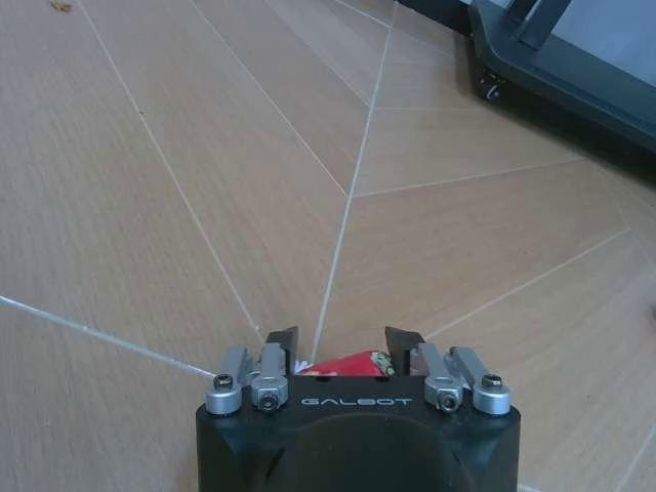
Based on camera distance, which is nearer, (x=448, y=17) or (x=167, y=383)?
(x=167, y=383)

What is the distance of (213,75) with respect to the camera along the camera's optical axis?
41.7 centimetres

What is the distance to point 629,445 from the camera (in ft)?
0.94

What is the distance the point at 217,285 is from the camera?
9.89 inches

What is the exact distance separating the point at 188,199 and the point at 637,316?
1.459ft

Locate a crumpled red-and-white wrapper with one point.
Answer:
[342,365]

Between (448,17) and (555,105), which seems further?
(448,17)

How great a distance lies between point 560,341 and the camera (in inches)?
13.18

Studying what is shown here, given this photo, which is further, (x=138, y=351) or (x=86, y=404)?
(x=138, y=351)

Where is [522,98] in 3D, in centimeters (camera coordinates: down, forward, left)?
(-26.2, 69.1, -34.6)

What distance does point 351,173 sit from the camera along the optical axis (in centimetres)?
38.9

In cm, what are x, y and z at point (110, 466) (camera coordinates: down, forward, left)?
(9.4, 17.2, 9.2)

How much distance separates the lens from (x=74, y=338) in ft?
0.66

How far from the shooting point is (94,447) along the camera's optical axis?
0.17 meters

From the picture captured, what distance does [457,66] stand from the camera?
0.78 m

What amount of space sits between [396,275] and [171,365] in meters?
0.18

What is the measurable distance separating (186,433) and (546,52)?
87.0 cm

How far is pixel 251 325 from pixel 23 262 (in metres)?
0.13
